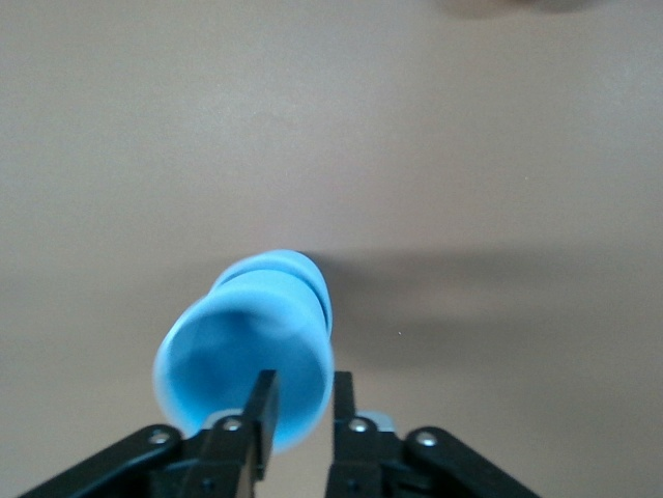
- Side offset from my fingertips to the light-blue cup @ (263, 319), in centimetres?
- left 3.5 cm
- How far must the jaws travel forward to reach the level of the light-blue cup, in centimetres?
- about 10.1 cm
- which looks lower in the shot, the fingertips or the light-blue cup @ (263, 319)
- the fingertips
